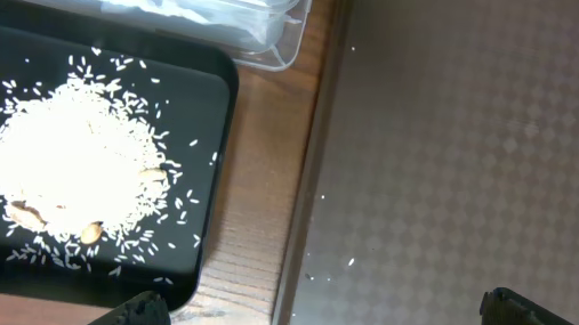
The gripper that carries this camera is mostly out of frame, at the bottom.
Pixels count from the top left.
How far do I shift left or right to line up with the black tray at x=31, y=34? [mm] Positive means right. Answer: -215
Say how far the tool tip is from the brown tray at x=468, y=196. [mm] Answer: 260
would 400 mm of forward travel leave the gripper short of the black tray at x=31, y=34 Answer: No.
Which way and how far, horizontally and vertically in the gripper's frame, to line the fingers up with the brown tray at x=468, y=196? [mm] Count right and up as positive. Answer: (127, -83)
